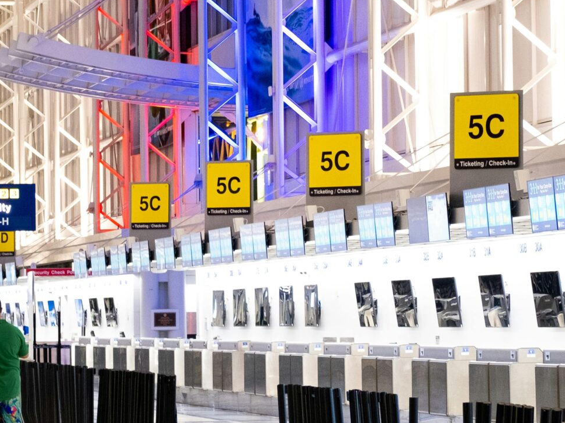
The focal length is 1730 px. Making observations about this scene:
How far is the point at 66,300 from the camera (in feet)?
152

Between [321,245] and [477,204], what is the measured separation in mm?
5297

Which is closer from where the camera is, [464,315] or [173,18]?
[464,315]

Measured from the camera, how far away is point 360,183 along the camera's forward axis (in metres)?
24.4

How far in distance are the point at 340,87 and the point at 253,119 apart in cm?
466

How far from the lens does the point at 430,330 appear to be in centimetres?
2373

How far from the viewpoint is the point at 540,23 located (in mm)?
22877

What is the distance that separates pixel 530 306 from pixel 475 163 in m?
2.18

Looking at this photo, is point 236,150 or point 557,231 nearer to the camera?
point 557,231

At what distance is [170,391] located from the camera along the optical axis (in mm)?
17246

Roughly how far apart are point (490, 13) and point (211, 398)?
11042 millimetres

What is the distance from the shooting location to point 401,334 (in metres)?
24.6

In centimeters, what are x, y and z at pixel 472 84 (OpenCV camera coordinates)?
(272, -182, 2484)

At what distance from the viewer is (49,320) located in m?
48.4

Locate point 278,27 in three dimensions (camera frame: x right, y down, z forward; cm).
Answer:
(-6, -317, 2981)

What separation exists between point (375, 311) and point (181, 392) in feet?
33.2

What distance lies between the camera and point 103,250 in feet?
130

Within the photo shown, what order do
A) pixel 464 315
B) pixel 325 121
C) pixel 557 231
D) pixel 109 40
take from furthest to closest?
pixel 109 40, pixel 325 121, pixel 464 315, pixel 557 231

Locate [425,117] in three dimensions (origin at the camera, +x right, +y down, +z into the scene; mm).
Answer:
(2122, -1402, 25842)

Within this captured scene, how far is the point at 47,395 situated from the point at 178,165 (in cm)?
1786

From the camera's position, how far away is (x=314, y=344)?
27.4 metres

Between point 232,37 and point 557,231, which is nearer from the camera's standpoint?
point 557,231

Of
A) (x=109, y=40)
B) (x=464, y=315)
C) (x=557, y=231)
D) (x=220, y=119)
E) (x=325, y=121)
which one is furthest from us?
(x=109, y=40)
